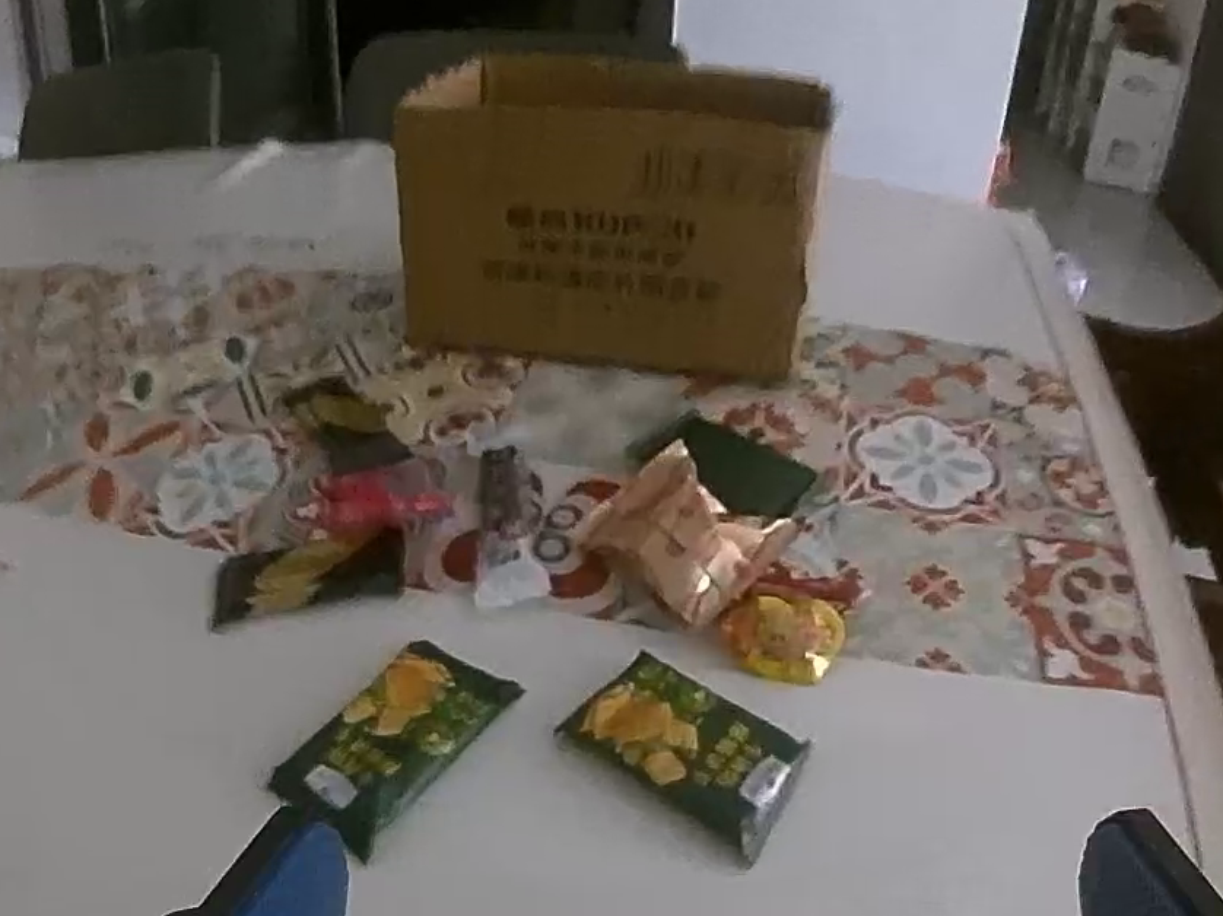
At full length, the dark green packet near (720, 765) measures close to 3.0in.
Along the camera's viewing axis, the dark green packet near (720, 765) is 12.1in out.
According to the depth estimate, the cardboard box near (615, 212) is 17.4in from the camera.
